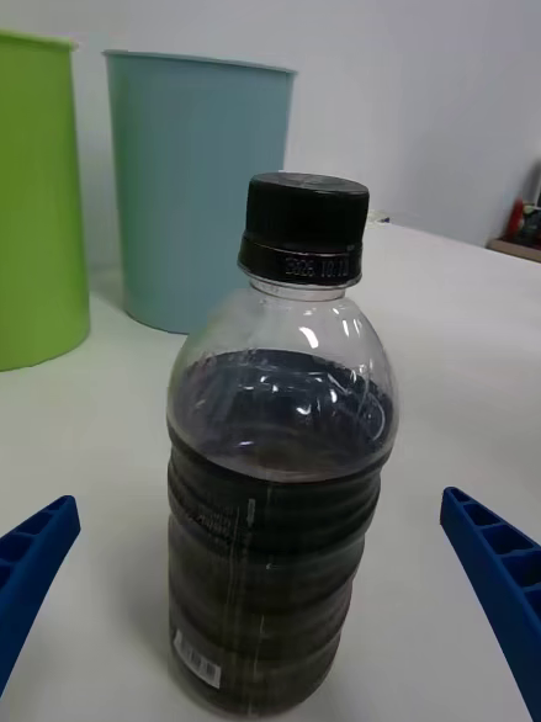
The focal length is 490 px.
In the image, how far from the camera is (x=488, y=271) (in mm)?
728

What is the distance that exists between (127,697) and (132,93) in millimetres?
386

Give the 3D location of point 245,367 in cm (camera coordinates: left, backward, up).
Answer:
(0.6, -12.3, -0.2)

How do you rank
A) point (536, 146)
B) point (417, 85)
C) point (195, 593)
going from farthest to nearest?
point (536, 146) → point (417, 85) → point (195, 593)

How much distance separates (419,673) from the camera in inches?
7.67

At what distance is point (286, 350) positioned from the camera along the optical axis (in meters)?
0.122

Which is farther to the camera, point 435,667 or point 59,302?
point 59,302

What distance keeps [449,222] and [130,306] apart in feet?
3.047

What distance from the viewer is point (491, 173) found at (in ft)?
3.926

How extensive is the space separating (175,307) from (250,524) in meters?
0.337

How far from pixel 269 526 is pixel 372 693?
0.112 metres

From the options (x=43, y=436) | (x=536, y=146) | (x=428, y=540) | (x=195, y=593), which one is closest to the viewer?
(x=195, y=593)

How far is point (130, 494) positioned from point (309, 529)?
0.167m

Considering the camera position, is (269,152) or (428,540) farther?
(269,152)

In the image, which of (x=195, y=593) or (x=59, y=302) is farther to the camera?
(x=59, y=302)

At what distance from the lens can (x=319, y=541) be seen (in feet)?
0.437

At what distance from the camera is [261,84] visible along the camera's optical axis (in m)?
0.372

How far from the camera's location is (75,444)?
0.303 m

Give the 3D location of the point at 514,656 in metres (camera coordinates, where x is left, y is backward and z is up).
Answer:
(-0.052, -0.101, -0.063)

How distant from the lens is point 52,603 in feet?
0.676

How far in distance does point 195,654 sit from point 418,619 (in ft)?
0.351

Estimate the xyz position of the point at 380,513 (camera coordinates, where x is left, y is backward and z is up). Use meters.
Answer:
(-0.062, -0.272, -0.086)

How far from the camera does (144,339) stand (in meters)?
0.439
